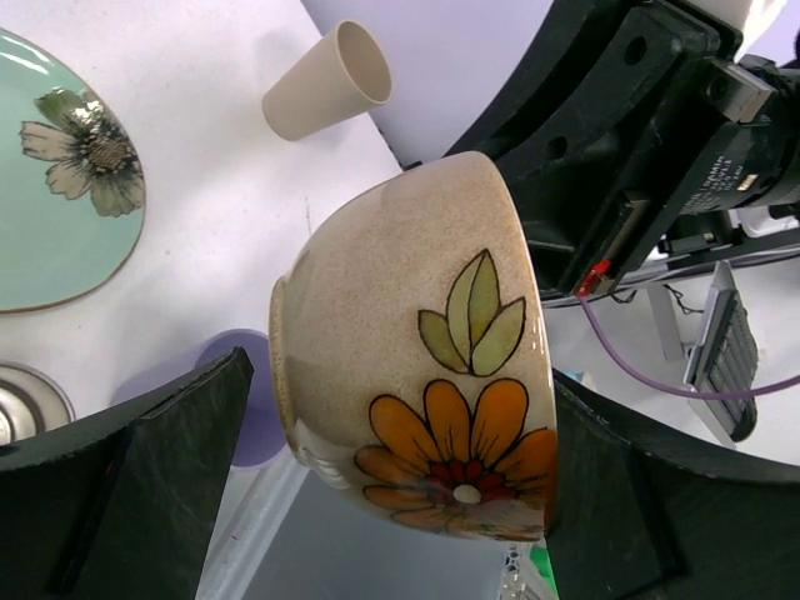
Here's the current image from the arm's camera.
In the image, should the bowl seen at <413, 378> move up or down to reach the plate seen at <70, 168>?
Options: down | up
Answer:
up
Is the end effector positioned to the right of the cup?
Options: Yes | No
Answer:
Yes
Left or right: which way does the plate seen at <70, 168> travel to reach the bowl seen at <413, 378> in this shot?
Options: left | right
Answer:
right
Assess: does a 4 in forward motion of the gripper leave the fingertips short of the plate seen at <70, 168>?
Options: Yes | No
Answer:
Yes
After the gripper moves 30 in in its pointing direction, are the fingertips short of the point level with the cup?
Options: Yes | No
Answer:
No
I need the image direction: is the bowl seen at <413, 378> up or down from the cup in this shot?
Options: down | up
Answer:
down
